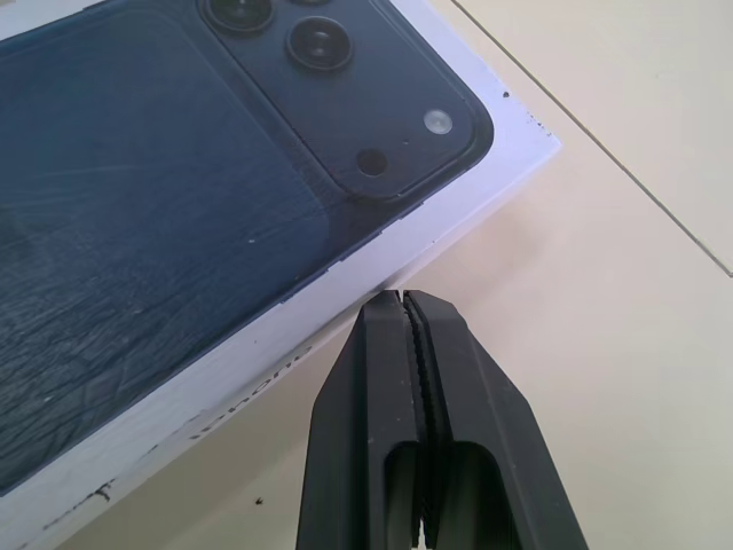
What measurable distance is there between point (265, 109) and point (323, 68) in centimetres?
1.8

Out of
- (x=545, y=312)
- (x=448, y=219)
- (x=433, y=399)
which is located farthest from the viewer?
(x=545, y=312)

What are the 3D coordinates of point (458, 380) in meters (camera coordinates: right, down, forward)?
(0.014, 0.016, 0.067)

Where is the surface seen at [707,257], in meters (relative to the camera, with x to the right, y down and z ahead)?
(0.129, -0.006, 0.167)

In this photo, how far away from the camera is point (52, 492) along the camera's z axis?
73mm

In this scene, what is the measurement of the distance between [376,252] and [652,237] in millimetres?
125

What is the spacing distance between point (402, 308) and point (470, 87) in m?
0.060

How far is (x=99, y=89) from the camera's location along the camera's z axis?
9.7 centimetres

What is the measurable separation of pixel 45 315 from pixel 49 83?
0.051 metres

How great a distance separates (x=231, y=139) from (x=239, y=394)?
0.174ft

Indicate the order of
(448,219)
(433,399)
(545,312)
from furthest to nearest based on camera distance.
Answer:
(545,312) > (448,219) > (433,399)

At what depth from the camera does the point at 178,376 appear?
0.082m

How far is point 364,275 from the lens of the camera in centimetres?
9.3

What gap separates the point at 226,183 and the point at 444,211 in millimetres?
46

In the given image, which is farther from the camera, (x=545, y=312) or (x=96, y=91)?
(x=545, y=312)

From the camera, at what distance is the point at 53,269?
84mm

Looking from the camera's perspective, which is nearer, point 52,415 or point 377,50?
point 52,415

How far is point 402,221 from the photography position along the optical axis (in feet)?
0.313

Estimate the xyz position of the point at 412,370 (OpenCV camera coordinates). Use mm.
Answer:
(8, 15, 71)

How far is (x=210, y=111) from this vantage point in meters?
0.099

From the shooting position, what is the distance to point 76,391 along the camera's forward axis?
0.078 metres

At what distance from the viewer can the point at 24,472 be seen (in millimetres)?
74

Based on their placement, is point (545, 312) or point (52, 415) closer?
point (52, 415)
